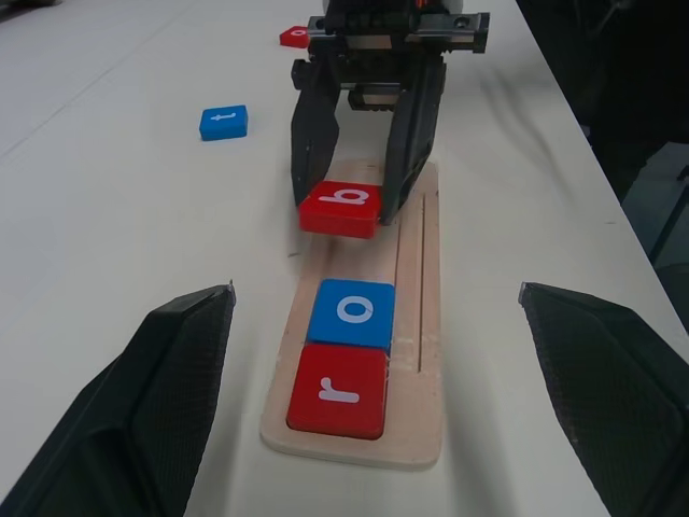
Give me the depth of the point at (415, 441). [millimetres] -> 136 mm
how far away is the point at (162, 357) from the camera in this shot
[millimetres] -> 67 mm
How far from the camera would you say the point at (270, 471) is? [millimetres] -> 136 mm
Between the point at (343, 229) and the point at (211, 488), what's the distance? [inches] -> 3.9 in
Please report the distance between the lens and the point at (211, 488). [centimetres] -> 13.4 cm
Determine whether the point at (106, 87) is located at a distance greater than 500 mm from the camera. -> No
